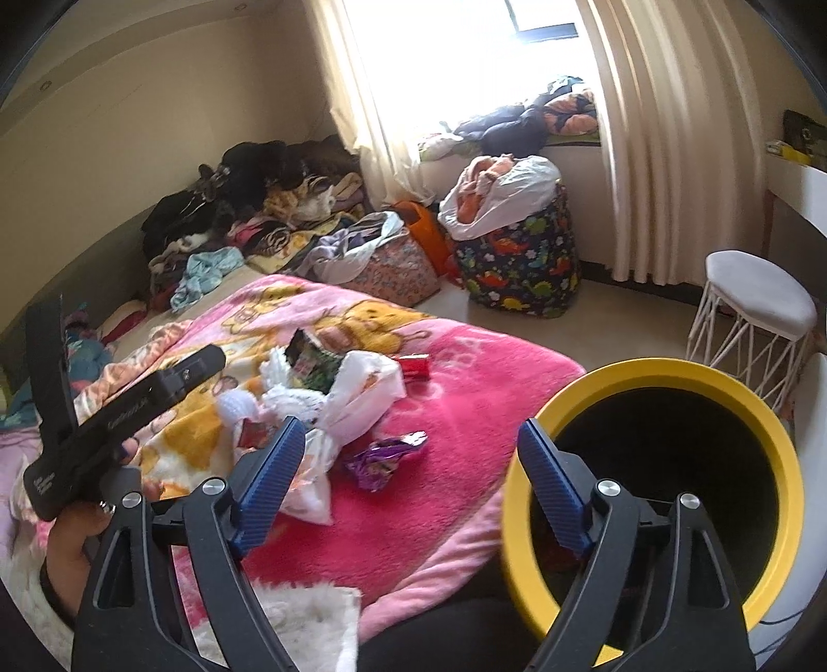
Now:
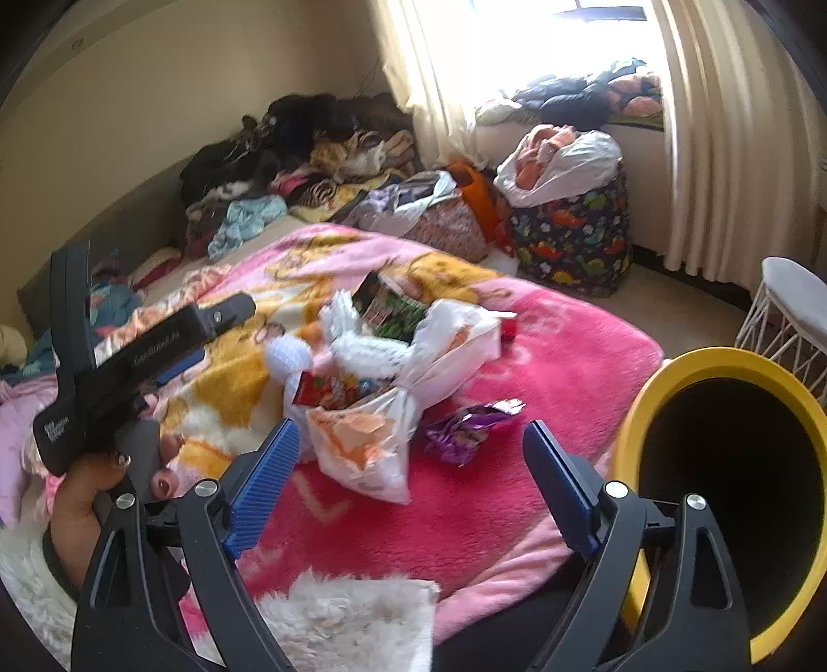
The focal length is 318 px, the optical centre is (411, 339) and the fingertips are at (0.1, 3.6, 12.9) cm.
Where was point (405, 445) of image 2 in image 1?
[323, 475]
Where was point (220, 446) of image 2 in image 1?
[187, 487]
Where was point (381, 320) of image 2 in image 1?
[308, 371]
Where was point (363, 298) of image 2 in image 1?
[293, 353]
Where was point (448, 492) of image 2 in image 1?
[365, 514]
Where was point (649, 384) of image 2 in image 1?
[548, 406]
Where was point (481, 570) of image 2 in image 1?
[400, 579]
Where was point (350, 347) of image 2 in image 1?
[276, 398]
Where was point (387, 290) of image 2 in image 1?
[311, 344]
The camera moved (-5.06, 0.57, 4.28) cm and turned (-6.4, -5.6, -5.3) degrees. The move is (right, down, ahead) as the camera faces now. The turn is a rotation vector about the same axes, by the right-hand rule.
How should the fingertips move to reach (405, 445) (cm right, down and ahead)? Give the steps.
In image 1: (323, 475)
Lens distortion: too large to triangulate
Depth ≈ 20.0 cm
Right of the camera ≈ -0.4 cm
Down from the camera ≈ 6.9 cm
Offset = (right, down, depth) - fingertips = (-0.4, 6.9, 20.0) - (0.1, 3.6, 12.9) = (-0.5, 3.3, 7.1) cm
Between the fingers? no
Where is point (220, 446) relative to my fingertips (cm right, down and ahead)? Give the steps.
In image 1: (187, 487)
Lens distortion: too large to triangulate
Depth ≈ 27.2 cm
Right of the camera ≈ -19.8 cm
Down from the camera ≈ 11.1 cm
Offset = (right, down, depth) - fingertips = (-19.8, 11.1, 27.2) - (0.1, 3.6, 12.9) = (-19.9, 7.5, 14.3) cm
Between the fingers? no
